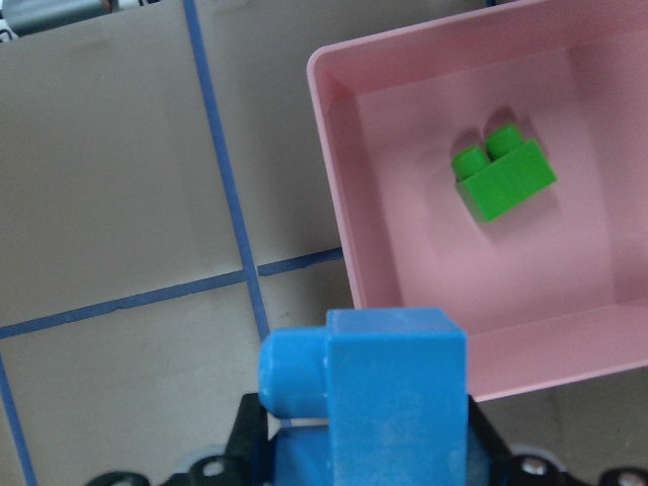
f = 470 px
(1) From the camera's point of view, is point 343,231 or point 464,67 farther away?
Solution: point 464,67
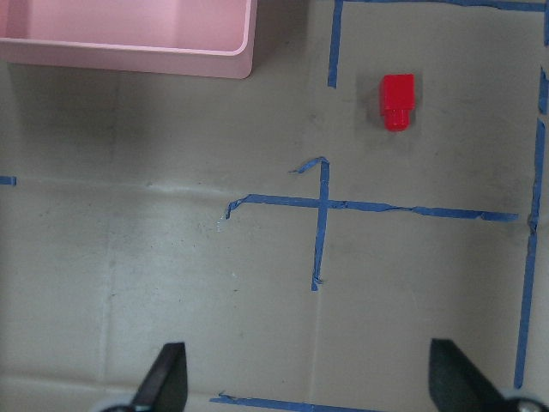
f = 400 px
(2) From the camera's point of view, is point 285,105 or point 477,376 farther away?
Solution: point 285,105
